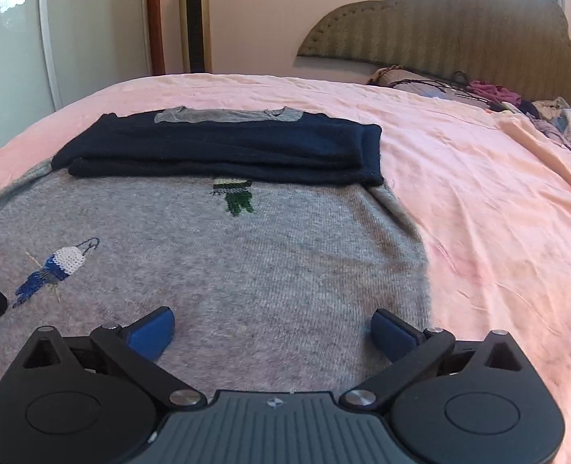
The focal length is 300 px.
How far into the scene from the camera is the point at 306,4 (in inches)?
42.28

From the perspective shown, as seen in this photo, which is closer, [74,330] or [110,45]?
[74,330]

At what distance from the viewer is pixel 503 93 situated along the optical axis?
0.998 metres

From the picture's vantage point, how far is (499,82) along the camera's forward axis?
108.7 cm

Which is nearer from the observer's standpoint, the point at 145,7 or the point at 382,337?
the point at 382,337

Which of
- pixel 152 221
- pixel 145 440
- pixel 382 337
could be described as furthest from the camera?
pixel 152 221

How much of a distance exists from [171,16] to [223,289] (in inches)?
63.62

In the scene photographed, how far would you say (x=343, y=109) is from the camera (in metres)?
0.434

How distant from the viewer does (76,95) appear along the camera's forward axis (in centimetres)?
81.5

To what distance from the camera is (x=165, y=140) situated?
290mm

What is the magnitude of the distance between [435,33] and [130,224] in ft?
4.896

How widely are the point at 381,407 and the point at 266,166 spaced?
8.98 inches

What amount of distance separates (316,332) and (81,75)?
1221 millimetres

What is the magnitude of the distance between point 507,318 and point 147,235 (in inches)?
9.52

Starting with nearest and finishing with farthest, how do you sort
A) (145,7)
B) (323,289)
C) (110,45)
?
(323,289) < (110,45) < (145,7)

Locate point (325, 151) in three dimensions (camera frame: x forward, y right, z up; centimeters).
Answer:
(26.5, 3.7, 7.4)

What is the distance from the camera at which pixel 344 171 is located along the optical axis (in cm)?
25.0

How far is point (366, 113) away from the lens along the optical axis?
1.413 feet

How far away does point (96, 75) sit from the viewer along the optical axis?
35.65 inches

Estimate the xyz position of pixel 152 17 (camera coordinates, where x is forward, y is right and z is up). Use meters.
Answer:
(1.130, -0.675, 1.124)

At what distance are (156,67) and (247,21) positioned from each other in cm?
55.0

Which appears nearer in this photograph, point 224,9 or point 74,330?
point 74,330

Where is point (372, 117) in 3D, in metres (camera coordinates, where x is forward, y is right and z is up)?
(0.412, 0.132, 0.173)
